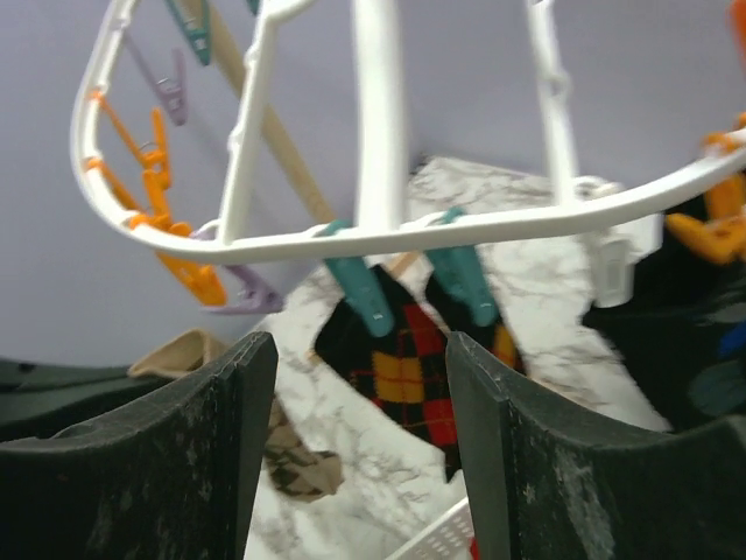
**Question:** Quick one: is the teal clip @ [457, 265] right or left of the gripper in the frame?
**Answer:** Right

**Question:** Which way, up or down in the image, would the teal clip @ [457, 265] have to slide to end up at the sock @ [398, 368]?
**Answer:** Down

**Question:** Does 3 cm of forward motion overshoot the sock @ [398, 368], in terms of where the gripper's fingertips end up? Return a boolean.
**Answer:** False

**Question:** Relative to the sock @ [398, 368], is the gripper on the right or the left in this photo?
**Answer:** Left

